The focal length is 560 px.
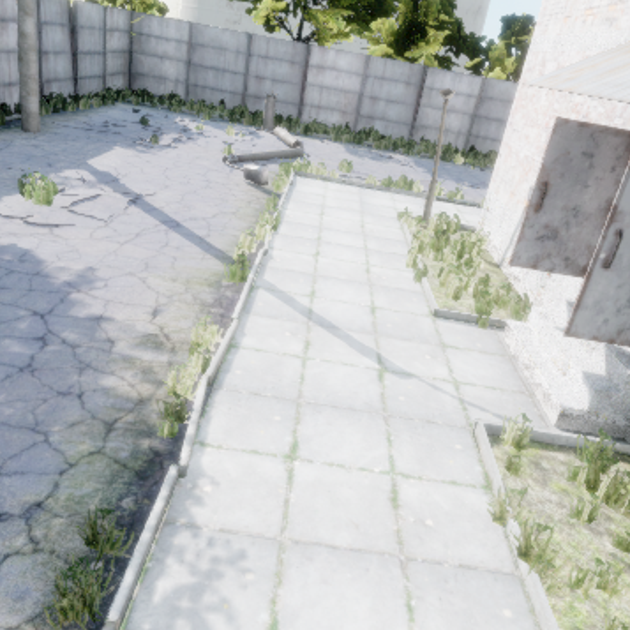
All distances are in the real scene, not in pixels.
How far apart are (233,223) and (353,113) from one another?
61.7ft

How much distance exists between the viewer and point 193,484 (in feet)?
16.6

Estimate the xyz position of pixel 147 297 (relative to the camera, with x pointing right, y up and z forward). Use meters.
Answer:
(-2.42, 0.27, 8.21)

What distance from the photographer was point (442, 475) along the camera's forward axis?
572 centimetres

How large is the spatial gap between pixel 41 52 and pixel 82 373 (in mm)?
17748

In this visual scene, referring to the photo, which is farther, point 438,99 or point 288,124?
point 438,99

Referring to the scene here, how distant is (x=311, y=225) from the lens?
12824 mm

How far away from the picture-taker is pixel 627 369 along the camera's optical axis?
21.5 ft

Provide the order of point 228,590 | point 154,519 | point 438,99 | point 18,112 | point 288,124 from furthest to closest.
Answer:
point 438,99, point 288,124, point 18,112, point 154,519, point 228,590

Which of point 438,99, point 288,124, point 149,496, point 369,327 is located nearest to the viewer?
point 149,496

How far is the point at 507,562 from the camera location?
4.84 metres

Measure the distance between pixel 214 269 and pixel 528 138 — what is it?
23.7 ft

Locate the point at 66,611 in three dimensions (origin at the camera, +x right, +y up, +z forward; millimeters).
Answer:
(-1631, -1938, 3796)

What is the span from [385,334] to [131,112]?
19010 mm

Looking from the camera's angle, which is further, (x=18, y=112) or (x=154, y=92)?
(x=154, y=92)

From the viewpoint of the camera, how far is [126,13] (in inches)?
1035

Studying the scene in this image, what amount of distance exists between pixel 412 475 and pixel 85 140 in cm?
1528

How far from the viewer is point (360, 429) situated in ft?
20.3

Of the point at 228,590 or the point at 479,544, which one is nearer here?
the point at 228,590

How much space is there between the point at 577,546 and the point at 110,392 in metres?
4.82

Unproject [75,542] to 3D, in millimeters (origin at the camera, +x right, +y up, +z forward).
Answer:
(-1808, -1707, 4346)

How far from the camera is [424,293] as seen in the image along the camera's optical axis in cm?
1013

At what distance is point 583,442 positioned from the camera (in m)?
6.48
